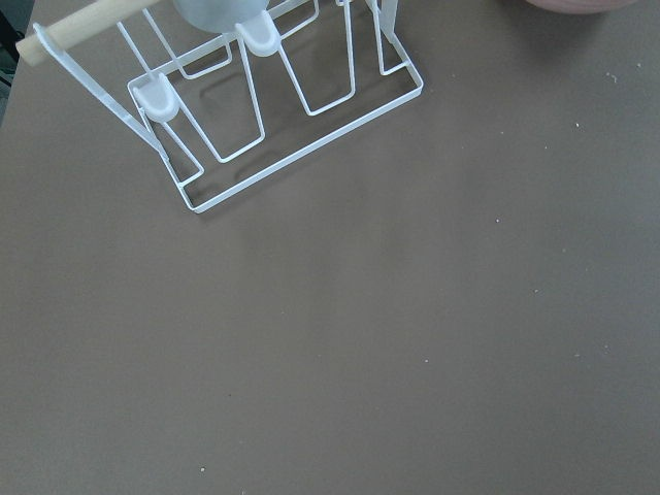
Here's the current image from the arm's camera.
Tell me how far into the scene the spot at pixel (382,242) sits, measured from the camera. Answer in m. -> ~0.408 m
Compare the depth of the spot at pixel (90,306) and the spot at pixel (208,18). Which is farther? -> the spot at pixel (90,306)
Say which is nearer to the lens: the spot at pixel (492,317) or the spot at pixel (257,25). -> the spot at pixel (257,25)
Given 0.2 m, is the spot at pixel (452,329) nearer the camera than that? Answer yes or no. -> no
What is the depth value of the spot at pixel (530,173) (m)? -> ~0.411 m
